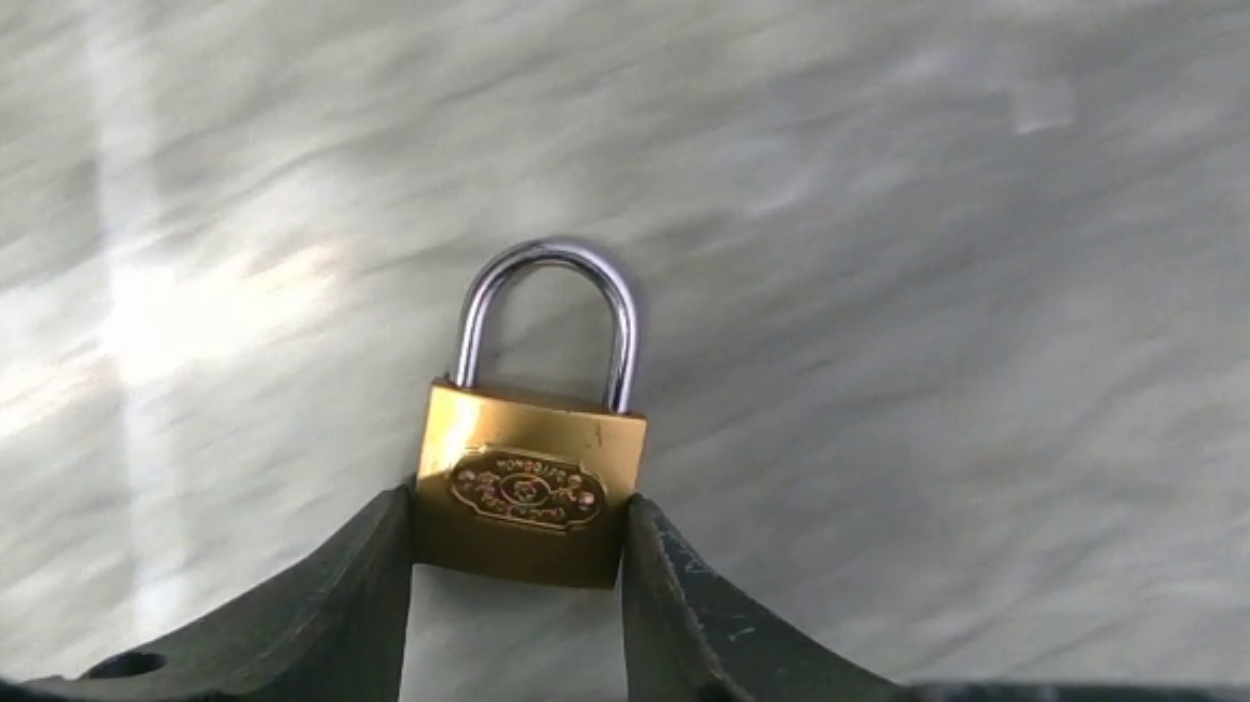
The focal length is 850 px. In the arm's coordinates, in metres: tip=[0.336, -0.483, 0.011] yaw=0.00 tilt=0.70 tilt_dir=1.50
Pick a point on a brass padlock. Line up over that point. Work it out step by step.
Brass padlock: pixel (527, 476)
Spot straight below the gripper: (522, 516)
Error right in the picture ≈ 0.001 m
Error up in the picture ≈ 0.010 m
Picture right, in the arm's axes = (cos(yaw), sin(yaw)) = (cos(0.00), sin(0.00)) = (1.000, 0.000)
Picture up, in the arm's axes = (-sin(yaw), cos(yaw)) = (0.000, 1.000)
Move = error right · picture right + error up · picture up = 0.001 · (1.000, 0.000) + 0.010 · (0.000, 1.000) = (0.001, 0.010) m
Goal = tip + move = (0.336, -0.483) + (0.001, 0.010) = (0.337, -0.473) m
Length of the move = √(0.001² + 0.010²) = 0.010 m
Lined up before the move (within 0.02 m)? 0.010 < 0.02, so yes
